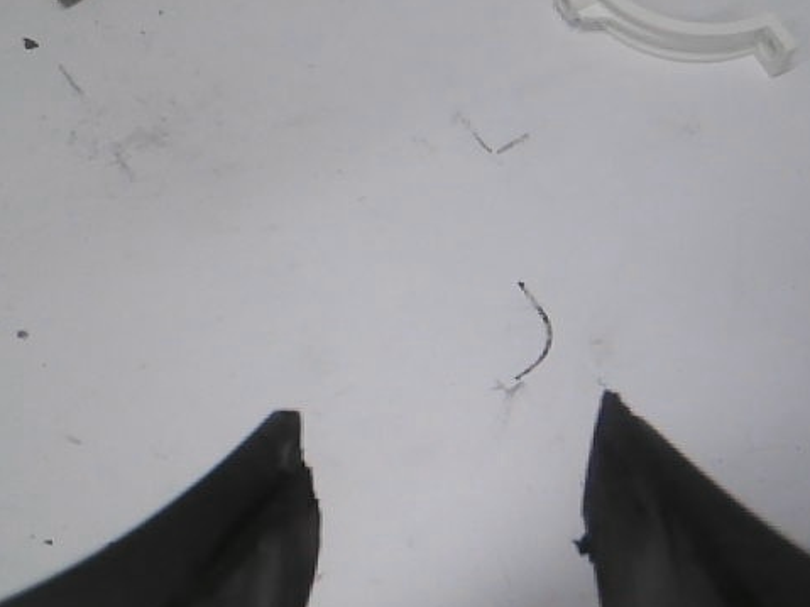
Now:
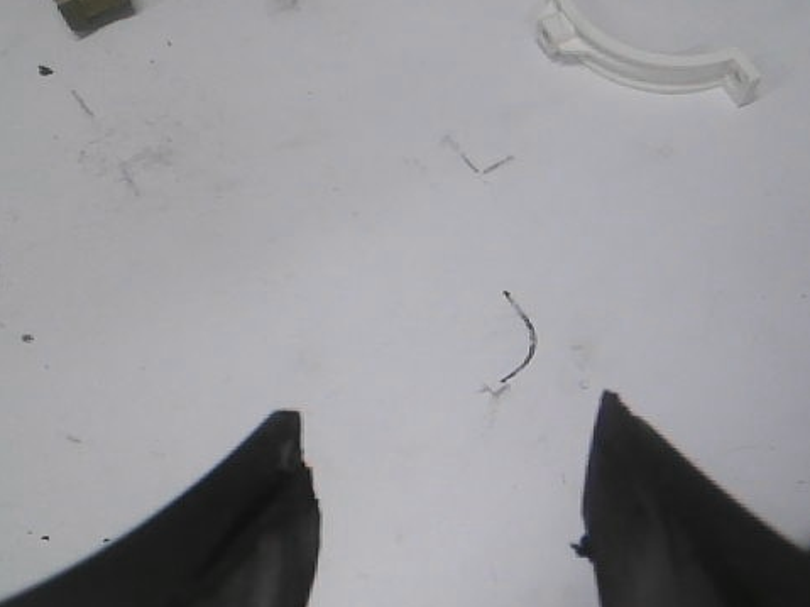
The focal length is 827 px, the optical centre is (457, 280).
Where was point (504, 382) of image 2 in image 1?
[519, 379]
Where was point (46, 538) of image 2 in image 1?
[49, 542]
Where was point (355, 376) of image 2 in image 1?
[363, 373]
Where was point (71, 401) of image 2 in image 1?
[70, 401]
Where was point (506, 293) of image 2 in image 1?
[520, 284]
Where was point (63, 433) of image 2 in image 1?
[62, 435]
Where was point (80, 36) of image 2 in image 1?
[65, 5]
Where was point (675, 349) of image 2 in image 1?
[699, 343]
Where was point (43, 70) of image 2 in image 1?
[28, 43]
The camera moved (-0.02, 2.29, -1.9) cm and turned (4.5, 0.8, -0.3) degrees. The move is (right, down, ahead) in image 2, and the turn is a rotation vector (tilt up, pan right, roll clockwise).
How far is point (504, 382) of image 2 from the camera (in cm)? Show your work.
Same point in image 1: (519, 379)
Lens distortion: small
With the camera's turn undone = (519, 379) rotated by (-4.5, -0.8, 0.3) degrees = (507, 446)
Parallax in y = 446 − 382 = 64 px
Pixels from centre = 446 − 280 = 166 px
Depth = (focal length × move down − pixels from centre × move ahead) ÷ parallax = (827 × 2.29 − 166 × (-1.9)) ÷ 64 = (1893.83 − (-315.4)) ÷ 64 = 2209.23 ÷ 64 = 34.5 cm
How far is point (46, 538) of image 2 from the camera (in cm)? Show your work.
Same point in image 1: (49, 542)
Lens distortion: small
With the camera's turn undone = (49, 542) rotated by (-4.5, -0.8, 0.3) degrees = (21, 615)
Parallax in y = 615 − 538 = 77 px
Pixels from centre = 615 − 280 = 335 px
Depth = (focal length × move down − pixels from centre × move ahead) ÷ parallax = (827 × 2.29 − 335 × (-1.9)) ÷ 77 = (1893.83 − (-636.5)) ÷ 77 = 2530.33 ÷ 77 = 32.9 cm
